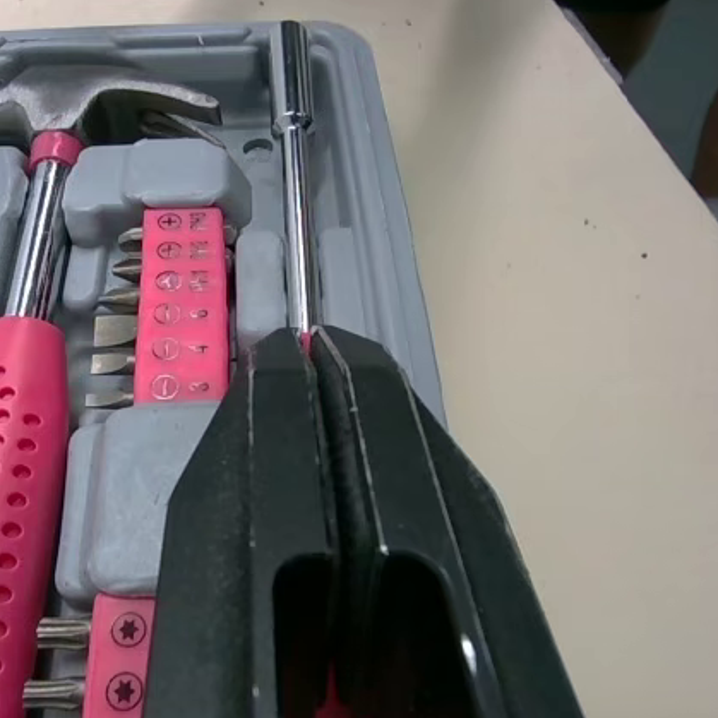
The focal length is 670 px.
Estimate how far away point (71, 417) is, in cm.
11.4
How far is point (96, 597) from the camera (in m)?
0.091
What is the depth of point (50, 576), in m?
0.097
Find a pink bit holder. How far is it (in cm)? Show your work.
Position in the image: (163, 299)
Opposite edges: (139, 304), (228, 304)
Size in the image = 228 - 139 = 89 px
Real size ≈ 1.5 cm
Distance from the camera = focal length * real size / size in the image = 670 * 1.5 / 89 = 11.3 cm
